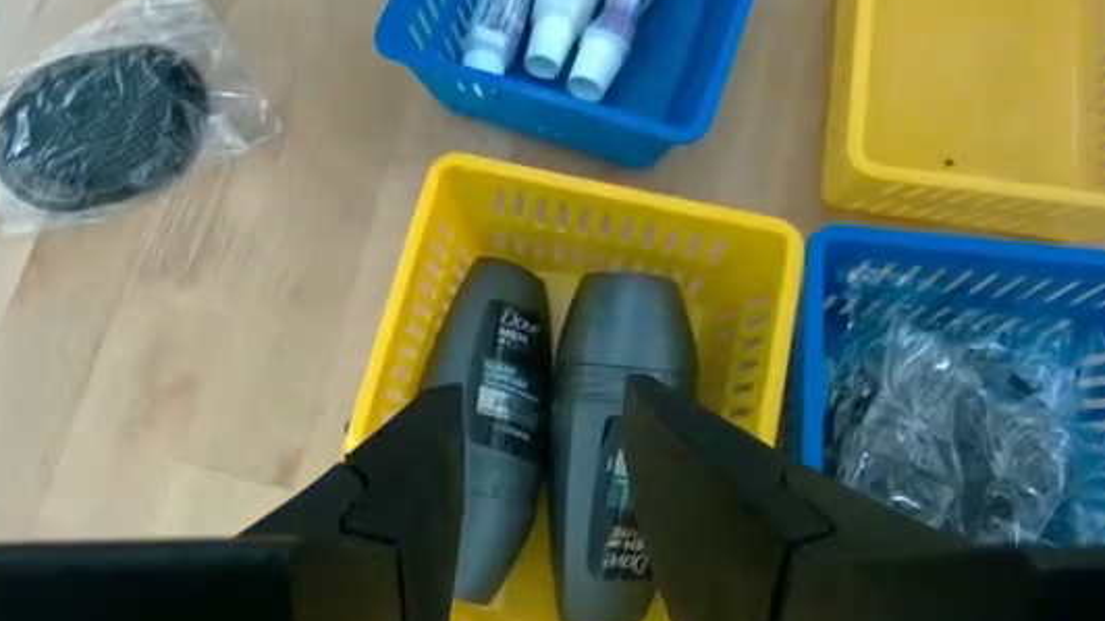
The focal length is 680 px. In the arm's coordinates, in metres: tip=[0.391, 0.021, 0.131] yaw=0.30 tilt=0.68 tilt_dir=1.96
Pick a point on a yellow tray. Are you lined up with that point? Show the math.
Yellow tray: at (428, 275)
Spot straight below the gripper: (535, 449)
Gap right in the image ≈ -0.032 m
Gap up in the image ≈ 0.054 m
Image right, in the arm's axes = (cos(yaw), sin(yaw)) = (cos(0.30), sin(0.30)) = (0.955, 0.296)
Image up, in the arm's axes = (-sin(yaw), cos(yaw)) = (-0.296, 0.955)
Move = gap right × image right + gap up × image up = -0.032 × (0.955, 0.296) + 0.054 × (-0.296, 0.955) = (-0.047, 0.042) m
New position = tip + move = (0.391, 0.021) + (-0.047, 0.042) = (0.344, 0.063) m
Length of the move = √((-0.047)² + 0.042²) = 0.063 m
Lined up (within 0.02 m)? 0.063 ≥ 0.02, so no
